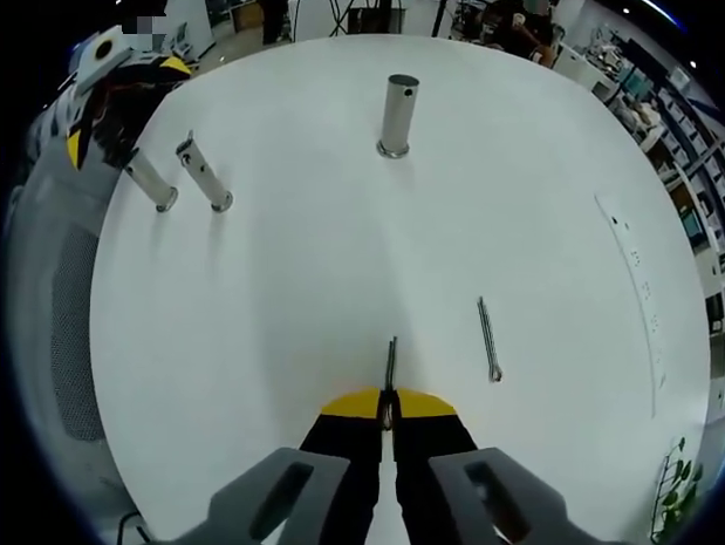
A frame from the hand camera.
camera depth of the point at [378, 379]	12.3cm.
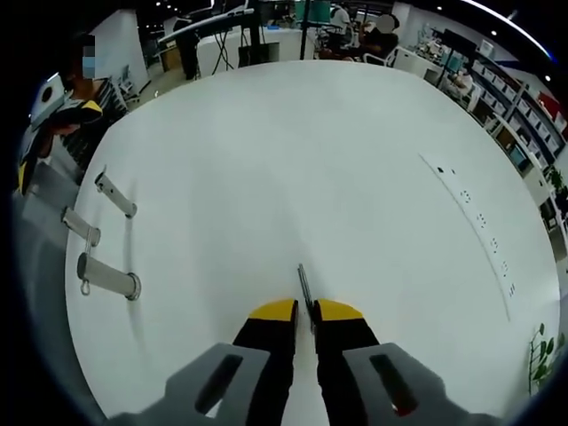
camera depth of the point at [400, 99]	31.7cm.
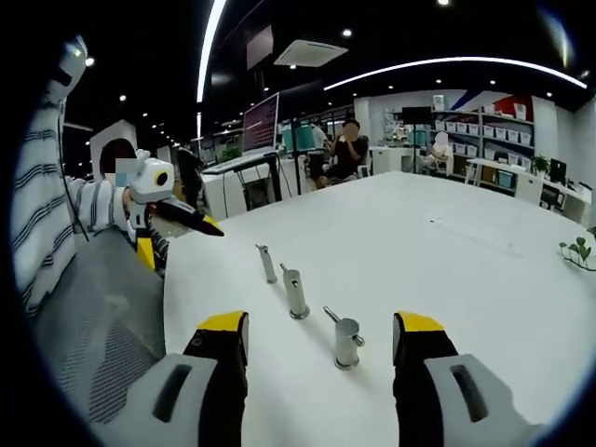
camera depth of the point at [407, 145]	375.9cm.
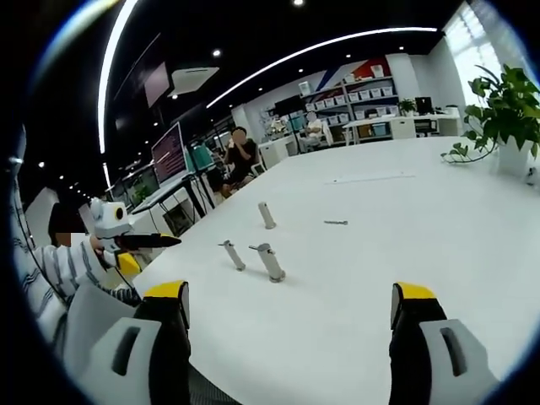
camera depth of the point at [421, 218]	25.9cm.
